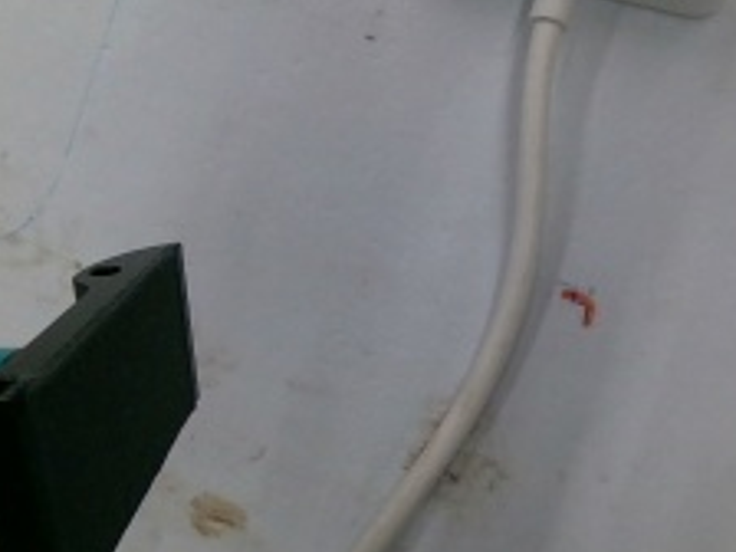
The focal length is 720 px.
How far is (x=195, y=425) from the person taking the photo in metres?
0.20

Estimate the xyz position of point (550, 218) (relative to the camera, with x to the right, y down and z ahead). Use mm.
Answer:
(49, -15, 187)

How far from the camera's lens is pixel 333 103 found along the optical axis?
0.20 m

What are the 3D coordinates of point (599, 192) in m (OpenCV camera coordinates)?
(0.062, -0.022, 0.186)

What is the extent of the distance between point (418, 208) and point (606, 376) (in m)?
0.07

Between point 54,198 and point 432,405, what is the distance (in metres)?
0.12

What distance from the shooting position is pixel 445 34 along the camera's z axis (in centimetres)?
19.6

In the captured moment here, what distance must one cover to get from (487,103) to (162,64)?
94 millimetres

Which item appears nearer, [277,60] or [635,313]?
[635,313]

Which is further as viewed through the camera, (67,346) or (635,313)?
(635,313)

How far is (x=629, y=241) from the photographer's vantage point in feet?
0.60

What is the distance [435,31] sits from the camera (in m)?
0.20

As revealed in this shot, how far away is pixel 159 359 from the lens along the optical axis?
3.90 inches

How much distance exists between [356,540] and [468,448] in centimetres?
3.8

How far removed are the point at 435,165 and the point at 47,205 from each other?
0.370 feet

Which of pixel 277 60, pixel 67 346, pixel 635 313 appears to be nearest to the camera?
pixel 67 346

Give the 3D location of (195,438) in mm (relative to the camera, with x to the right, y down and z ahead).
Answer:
(-47, 45, 200)

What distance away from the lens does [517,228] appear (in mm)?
182

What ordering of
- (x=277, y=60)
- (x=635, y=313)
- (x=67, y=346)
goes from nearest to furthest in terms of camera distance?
1. (x=67, y=346)
2. (x=635, y=313)
3. (x=277, y=60)

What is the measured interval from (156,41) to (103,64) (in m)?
0.02

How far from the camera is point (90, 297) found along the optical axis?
3.61 inches

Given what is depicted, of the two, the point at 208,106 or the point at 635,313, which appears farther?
the point at 208,106

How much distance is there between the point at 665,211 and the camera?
0.598 ft
